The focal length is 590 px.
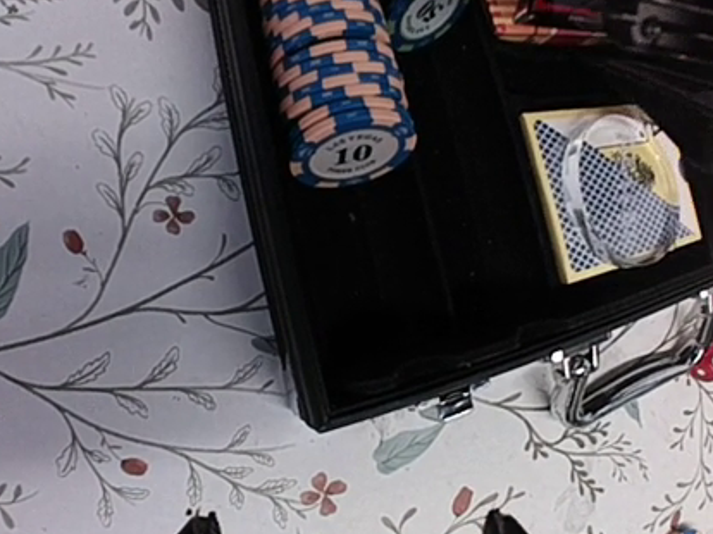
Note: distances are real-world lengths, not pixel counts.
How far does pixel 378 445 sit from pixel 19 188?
0.145 m

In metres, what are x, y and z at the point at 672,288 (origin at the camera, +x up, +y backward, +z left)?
(-0.009, -0.203, -0.121)

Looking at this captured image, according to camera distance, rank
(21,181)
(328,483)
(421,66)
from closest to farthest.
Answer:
(21,181) → (328,483) → (421,66)

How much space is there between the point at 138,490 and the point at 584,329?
15.6 cm

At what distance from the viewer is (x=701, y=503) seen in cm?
25.5

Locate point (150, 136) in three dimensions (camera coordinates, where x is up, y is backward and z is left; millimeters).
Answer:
(42, -179, 67)

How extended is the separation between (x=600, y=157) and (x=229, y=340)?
0.494 ft

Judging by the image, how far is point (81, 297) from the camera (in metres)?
0.166

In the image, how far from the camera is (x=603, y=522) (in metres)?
0.228

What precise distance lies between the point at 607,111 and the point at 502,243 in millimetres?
75

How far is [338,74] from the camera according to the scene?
15.7 centimetres

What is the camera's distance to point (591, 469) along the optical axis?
22.8 cm

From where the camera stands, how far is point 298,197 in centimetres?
18.7

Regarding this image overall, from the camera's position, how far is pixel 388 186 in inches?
7.82

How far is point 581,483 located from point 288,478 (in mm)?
127

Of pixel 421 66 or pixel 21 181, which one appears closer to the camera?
pixel 21 181

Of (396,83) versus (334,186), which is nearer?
(396,83)

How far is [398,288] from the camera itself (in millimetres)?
193

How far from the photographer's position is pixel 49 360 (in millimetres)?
160

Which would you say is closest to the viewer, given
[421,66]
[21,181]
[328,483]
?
[21,181]

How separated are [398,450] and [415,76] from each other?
136 mm

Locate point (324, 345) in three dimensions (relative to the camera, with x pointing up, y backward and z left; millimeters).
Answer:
(-23, -170, 9)

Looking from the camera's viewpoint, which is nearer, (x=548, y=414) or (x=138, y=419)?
(x=138, y=419)
